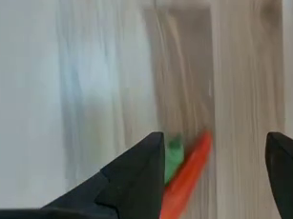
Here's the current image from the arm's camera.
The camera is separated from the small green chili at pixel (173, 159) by 7 inches.
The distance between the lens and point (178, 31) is 7 inches.
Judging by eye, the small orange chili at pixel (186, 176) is 7 inches from the camera.
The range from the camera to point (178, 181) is 7 inches.
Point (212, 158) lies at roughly 7 inches from the camera.
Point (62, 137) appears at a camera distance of 7 inches.
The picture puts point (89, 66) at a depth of 7 inches.
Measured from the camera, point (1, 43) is 7 inches away.
